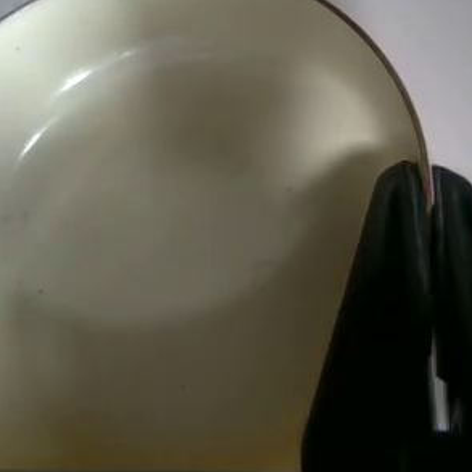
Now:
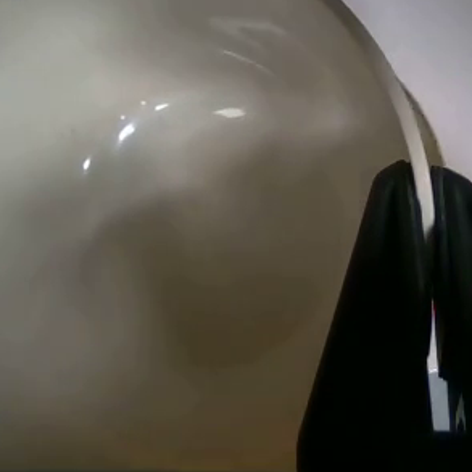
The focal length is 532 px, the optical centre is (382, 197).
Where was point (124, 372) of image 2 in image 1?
out of view
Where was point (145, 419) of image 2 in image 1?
out of view
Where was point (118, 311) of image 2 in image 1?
out of view
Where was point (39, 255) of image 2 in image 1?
out of view
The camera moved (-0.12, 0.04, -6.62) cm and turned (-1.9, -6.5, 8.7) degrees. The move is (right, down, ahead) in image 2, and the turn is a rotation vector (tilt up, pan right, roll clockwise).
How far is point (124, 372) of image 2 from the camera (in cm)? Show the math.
In image 1: out of view, so can't triangulate
Depth by eye ≈ 17.0 cm
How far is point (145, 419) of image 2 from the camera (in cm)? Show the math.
In image 1: out of view, so can't triangulate
Depth by eye ≈ 16.4 cm
